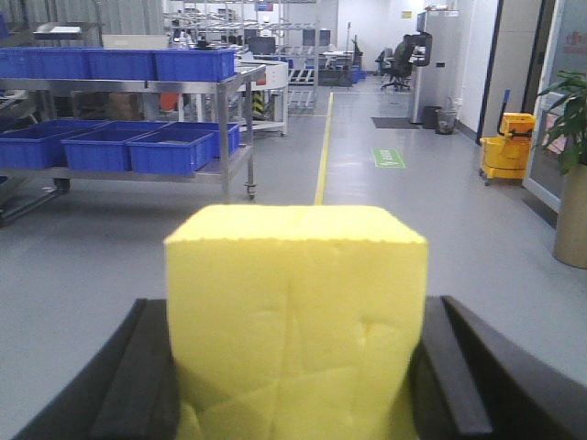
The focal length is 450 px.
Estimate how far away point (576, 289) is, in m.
2.076
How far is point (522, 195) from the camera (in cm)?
323.5
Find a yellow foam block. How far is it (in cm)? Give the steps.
Pixel: (295, 313)
Endpoints: (168, 322), (422, 322)
Apparent size = 422 - 168 = 254 px
Actual size ≈ 5.0 cm
Depth = focal length × actual size / apparent size = 450 × 5.0 / 254 = 8.9 cm
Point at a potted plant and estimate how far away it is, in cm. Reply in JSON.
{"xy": [569, 120], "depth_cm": 220.2}
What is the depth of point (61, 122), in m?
3.092
